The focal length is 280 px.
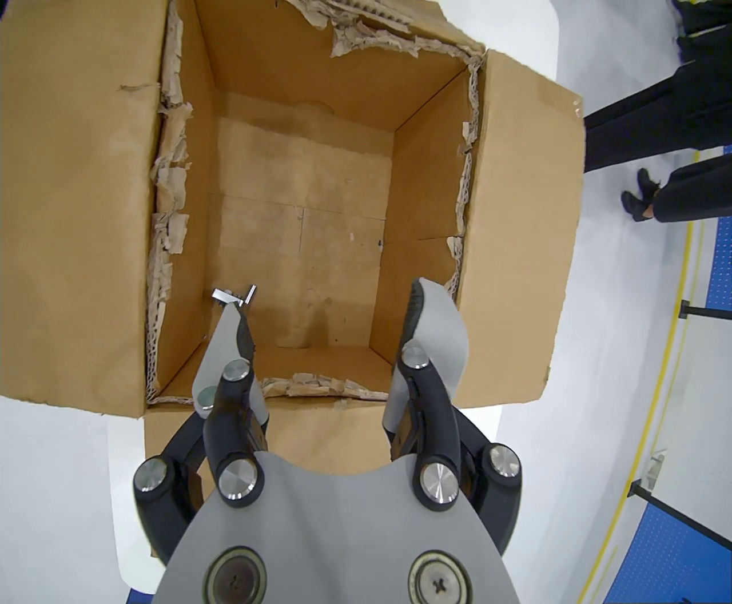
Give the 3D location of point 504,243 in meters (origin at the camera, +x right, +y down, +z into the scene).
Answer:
(0.128, -0.041, 0.228)

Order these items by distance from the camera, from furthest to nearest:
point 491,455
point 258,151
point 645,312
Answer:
point 645,312, point 258,151, point 491,455

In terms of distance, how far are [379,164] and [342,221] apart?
9.1 centimetres

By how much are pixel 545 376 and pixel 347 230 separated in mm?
273

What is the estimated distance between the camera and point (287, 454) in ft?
0.656

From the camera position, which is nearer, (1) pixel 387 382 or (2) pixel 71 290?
(2) pixel 71 290

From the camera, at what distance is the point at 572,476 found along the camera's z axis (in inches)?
63.34

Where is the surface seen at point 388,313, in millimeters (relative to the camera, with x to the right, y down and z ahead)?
(40, 25, 337)

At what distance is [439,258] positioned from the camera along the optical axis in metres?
0.246

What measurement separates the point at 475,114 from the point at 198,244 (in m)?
0.278

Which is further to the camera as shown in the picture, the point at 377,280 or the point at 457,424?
the point at 377,280

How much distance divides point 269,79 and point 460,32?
18.1 cm

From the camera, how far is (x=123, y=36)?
0.479ft

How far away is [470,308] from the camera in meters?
0.226

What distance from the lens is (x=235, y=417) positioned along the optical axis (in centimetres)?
7.2

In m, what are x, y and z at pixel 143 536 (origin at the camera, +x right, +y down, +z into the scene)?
(-0.274, 0.317, 0.328)

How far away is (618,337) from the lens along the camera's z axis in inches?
61.83

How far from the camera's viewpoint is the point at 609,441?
1.682m

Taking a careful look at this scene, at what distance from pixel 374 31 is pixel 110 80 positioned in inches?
7.07

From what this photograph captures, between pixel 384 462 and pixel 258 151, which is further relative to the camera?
pixel 258 151

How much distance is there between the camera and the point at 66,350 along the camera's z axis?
0.524ft

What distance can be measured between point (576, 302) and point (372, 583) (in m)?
1.838

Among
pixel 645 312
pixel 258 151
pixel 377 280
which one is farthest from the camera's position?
pixel 645 312
